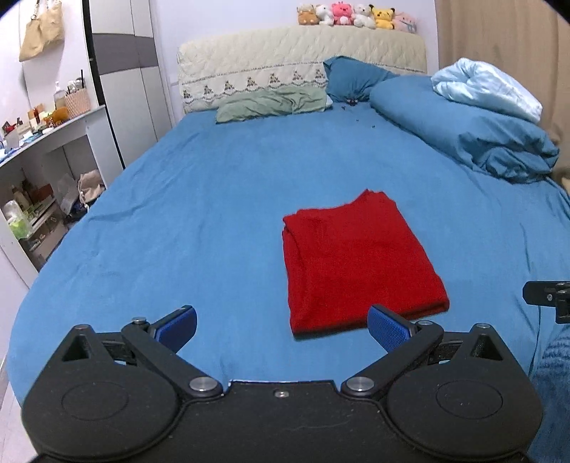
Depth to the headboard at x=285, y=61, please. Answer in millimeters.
About 1411 mm from the camera.
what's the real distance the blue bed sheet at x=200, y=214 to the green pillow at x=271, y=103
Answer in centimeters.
It's about 100.8 cm.
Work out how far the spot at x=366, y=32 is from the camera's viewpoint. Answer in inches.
Roughly 50.4 in from the viewpoint.
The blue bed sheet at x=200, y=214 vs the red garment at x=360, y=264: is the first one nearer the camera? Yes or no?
No.
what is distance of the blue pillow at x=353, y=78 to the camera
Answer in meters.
I'd say 1.344 m.
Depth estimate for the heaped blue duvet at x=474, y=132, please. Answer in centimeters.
It's 56.7 cm away.
